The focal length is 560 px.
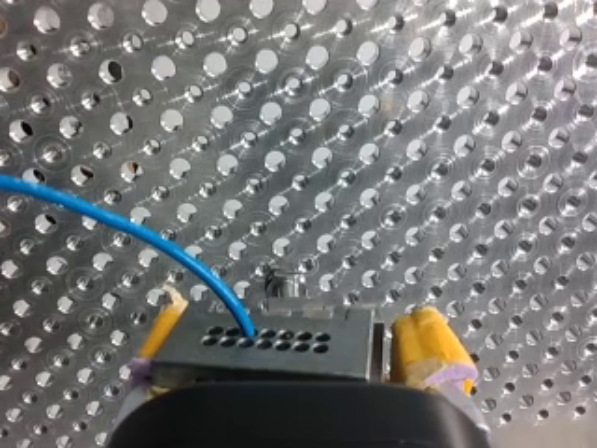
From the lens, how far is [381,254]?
0.258 metres

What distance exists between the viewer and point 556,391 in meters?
0.295

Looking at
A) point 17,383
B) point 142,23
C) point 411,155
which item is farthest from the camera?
point 17,383

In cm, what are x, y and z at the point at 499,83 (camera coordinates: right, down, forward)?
(8.2, -5.7, 23.2)

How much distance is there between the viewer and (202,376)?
0.105m

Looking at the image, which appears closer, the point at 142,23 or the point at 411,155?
the point at 142,23

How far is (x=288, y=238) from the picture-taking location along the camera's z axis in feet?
0.828

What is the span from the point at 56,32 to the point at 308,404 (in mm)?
190

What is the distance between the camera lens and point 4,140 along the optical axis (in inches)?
8.98

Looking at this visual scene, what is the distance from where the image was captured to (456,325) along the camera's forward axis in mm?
276

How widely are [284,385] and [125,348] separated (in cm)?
20.4

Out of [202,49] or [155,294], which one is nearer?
[202,49]

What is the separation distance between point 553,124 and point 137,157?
17.5cm

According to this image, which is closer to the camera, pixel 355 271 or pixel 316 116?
pixel 316 116

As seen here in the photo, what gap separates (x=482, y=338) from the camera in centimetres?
28.0

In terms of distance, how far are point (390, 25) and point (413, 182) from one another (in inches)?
2.58

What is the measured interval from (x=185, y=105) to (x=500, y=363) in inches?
7.82

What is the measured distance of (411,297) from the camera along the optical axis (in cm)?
26.8

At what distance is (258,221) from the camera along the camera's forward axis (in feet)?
0.814

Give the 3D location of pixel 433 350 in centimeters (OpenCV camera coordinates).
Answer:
(2.7, 2.5, 11.1)

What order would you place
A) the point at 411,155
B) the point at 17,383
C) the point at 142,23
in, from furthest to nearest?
the point at 17,383, the point at 411,155, the point at 142,23

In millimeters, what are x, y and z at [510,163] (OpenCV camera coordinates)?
(92, -26, 246)

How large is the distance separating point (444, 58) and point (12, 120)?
174 mm
